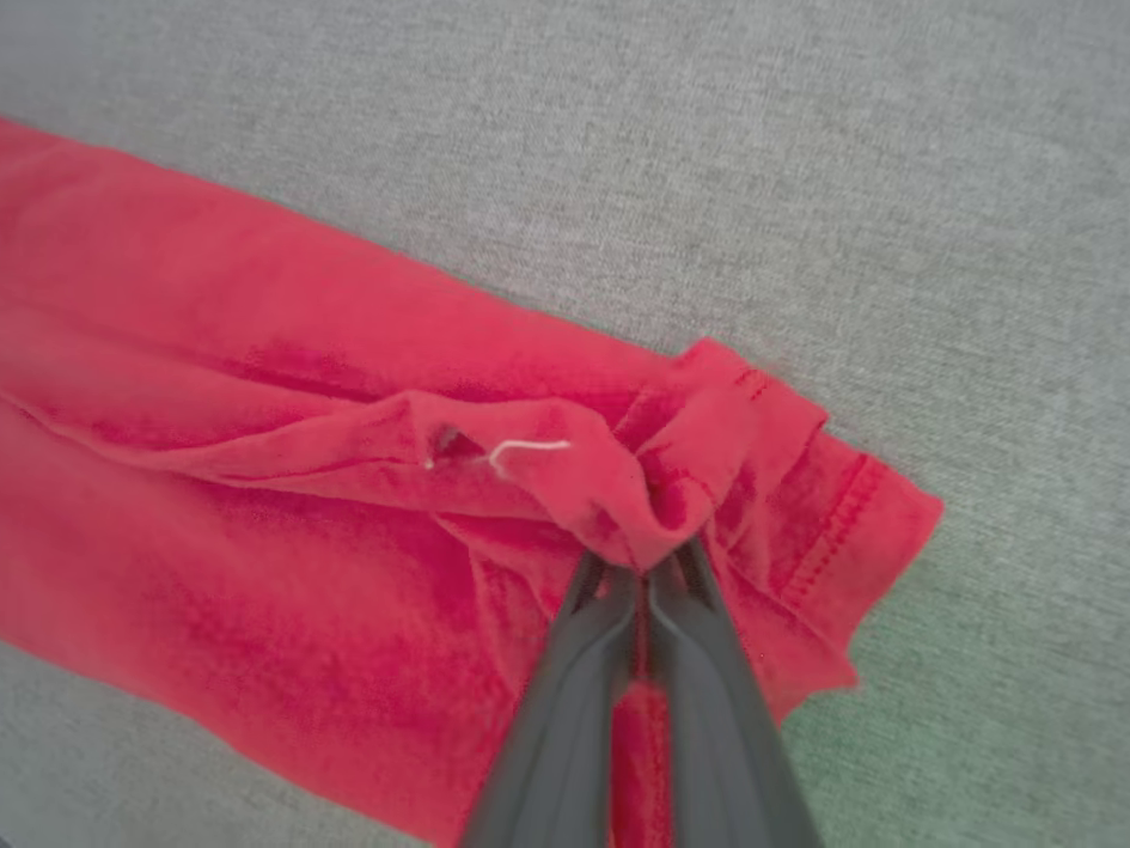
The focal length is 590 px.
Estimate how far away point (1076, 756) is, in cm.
11.1
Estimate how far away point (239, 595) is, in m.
0.131
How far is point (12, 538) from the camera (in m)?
0.144
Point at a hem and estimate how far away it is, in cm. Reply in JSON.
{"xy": [844, 512], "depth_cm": 11.3}
